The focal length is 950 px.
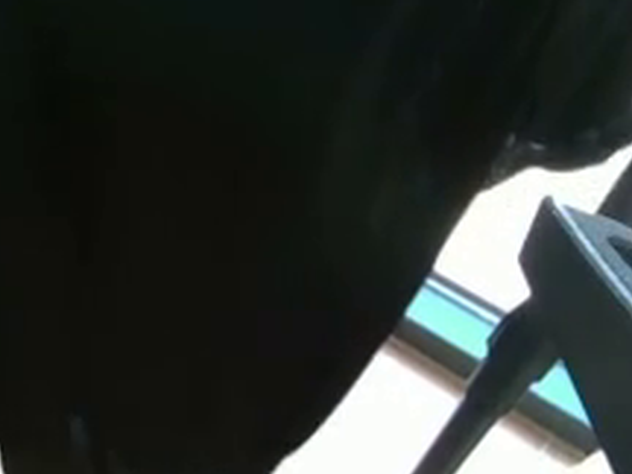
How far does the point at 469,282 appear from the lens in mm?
1433

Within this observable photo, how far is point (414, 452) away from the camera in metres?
1.28

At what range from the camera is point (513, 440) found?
4.465ft

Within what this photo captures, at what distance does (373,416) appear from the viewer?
1299 mm
